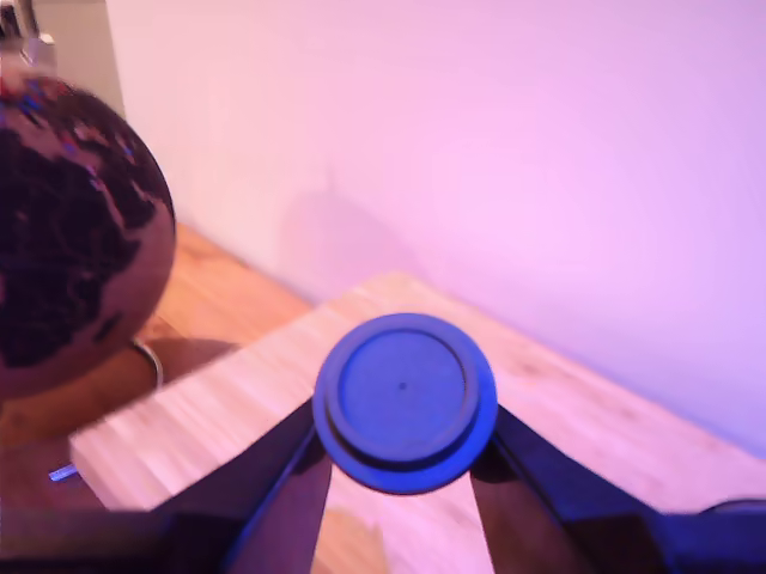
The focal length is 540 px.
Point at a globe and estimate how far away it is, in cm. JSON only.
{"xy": [67, 229], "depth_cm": 34.6}
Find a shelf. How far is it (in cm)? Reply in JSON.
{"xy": [575, 420], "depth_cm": 35.3}
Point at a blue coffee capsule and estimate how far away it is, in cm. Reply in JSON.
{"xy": [405, 402], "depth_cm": 10.2}
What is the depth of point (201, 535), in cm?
6.1
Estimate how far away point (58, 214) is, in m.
0.341
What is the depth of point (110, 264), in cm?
37.2
